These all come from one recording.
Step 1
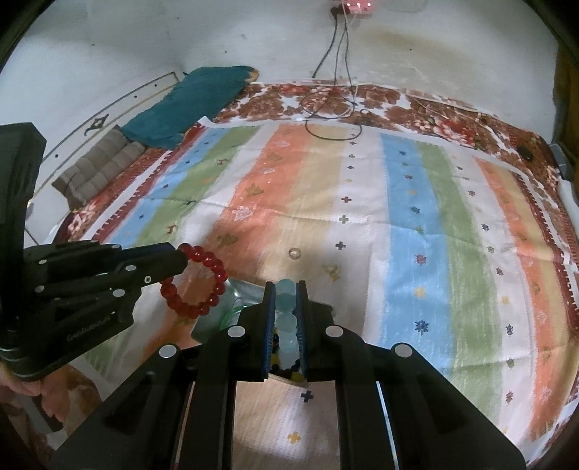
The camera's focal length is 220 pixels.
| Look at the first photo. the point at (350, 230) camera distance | 37 cm |
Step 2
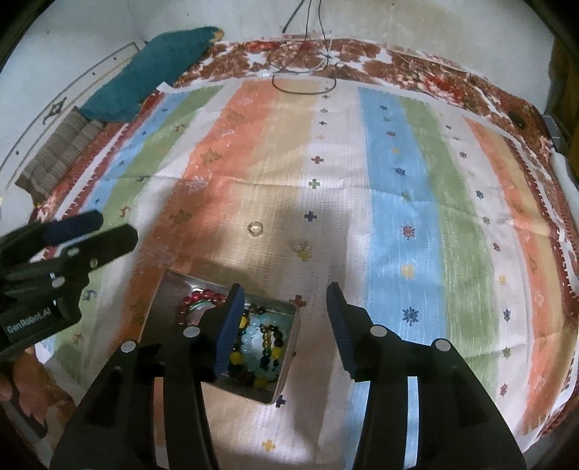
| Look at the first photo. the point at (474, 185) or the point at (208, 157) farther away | the point at (208, 157) |
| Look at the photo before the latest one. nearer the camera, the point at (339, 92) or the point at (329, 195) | the point at (329, 195) |
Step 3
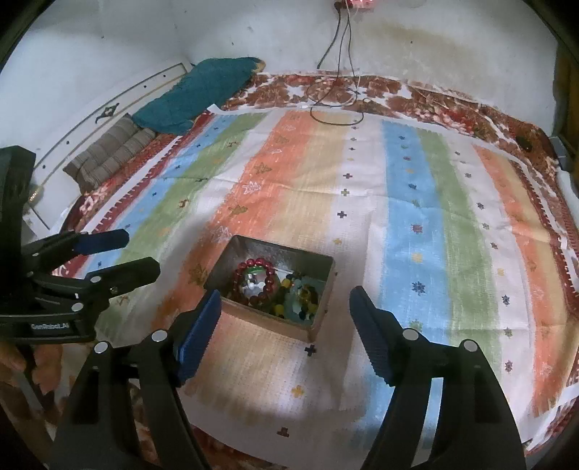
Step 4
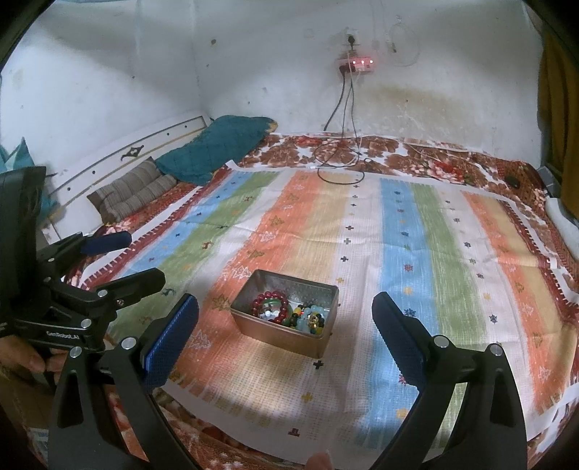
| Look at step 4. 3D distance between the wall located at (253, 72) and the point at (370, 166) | 83 cm |
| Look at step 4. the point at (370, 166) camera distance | 84 cm |
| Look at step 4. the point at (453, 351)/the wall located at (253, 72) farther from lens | the wall located at (253, 72) |
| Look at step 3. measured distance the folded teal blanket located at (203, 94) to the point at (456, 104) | 107 cm |
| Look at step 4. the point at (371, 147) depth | 93 cm |
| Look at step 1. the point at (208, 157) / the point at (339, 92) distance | 61 cm |
